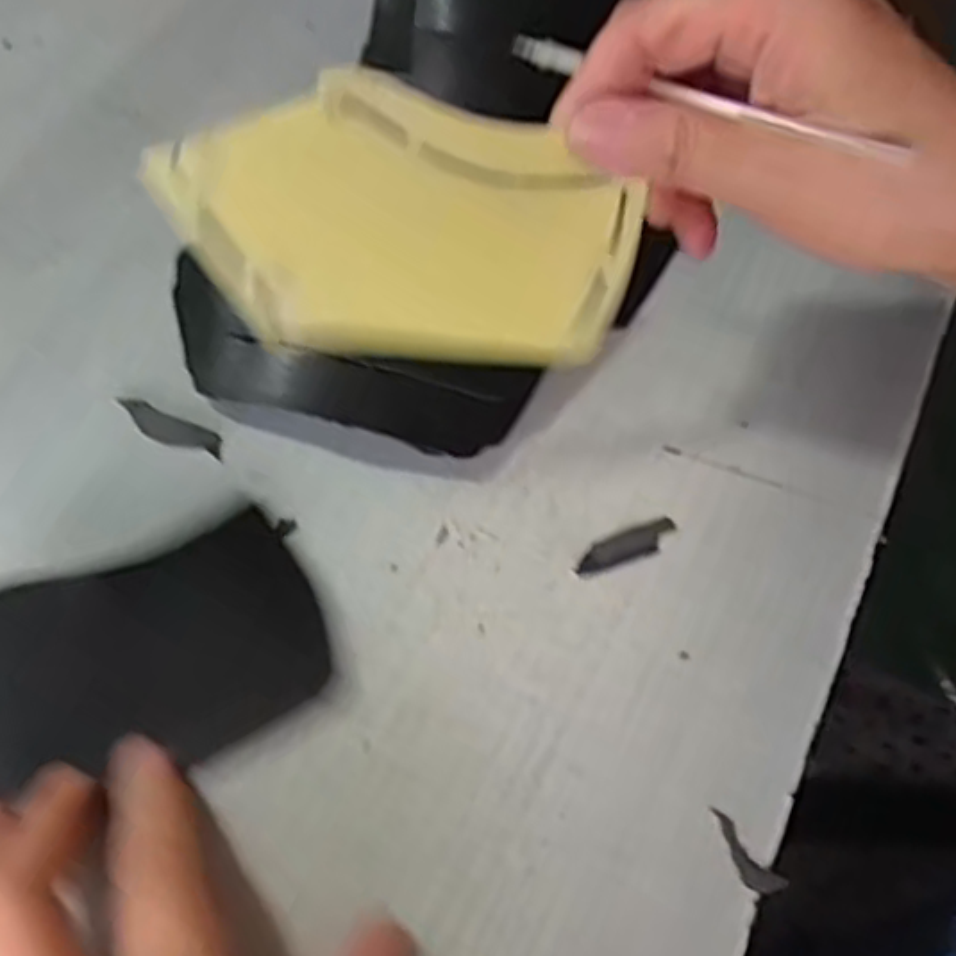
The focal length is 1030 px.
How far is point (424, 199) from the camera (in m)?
0.289
